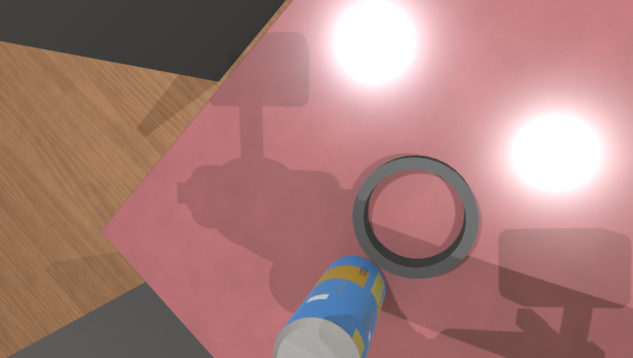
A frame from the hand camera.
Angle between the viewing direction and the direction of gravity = 16°
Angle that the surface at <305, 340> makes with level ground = 0°
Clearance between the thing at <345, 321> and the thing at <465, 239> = 0.007 m
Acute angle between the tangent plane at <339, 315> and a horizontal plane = 90°
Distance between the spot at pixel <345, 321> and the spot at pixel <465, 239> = 0.122 m
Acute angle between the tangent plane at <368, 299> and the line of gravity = 0°
